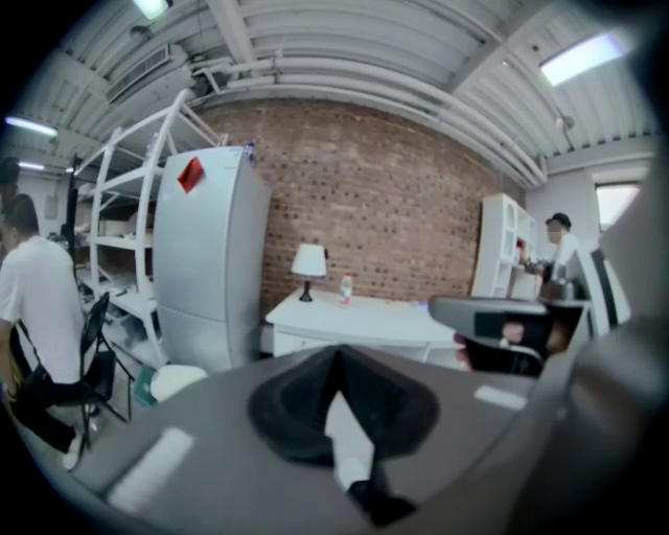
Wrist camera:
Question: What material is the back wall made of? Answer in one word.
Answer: Brick

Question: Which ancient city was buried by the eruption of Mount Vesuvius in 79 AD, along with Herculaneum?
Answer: Pompeii

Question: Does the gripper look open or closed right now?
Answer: I can't tell for sure, because the dark parts in the foreground don't clearly show whether the jaws are apart.

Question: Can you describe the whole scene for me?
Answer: A wide, fisheye view shows an indoor room with a tall silver fridge, white shelving and a white table holding a lamp and a bottle. A person in a white shirt sits on the left, and another person in a dark cap is on the right. White pipes and bright lights run across the ceiling, and dark gripper parts fill the foreground.

Question: What's the 3D distance pixel 433,268 to the desk @ 355,319?
Answer: 1.01 metres.

Question: What's the camera's distance to pixel 331,167?
Answer: 1.17 metres.

Question: farther from camera: pixel 433,268 or the desk @ 355,319?
Answer: Pixel 433,268.

